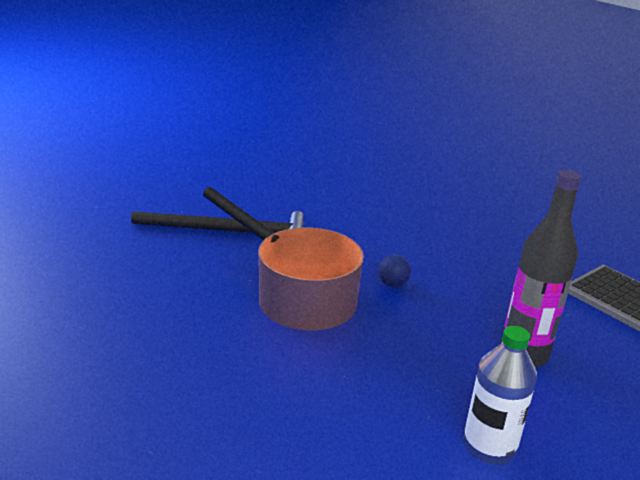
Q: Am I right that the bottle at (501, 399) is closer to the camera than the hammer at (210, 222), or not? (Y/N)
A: Y
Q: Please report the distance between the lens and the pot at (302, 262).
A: 1.23 m
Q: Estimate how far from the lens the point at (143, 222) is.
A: 1.36 m
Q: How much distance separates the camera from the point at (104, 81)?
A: 2.16 m
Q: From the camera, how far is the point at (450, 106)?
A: 2.15 m
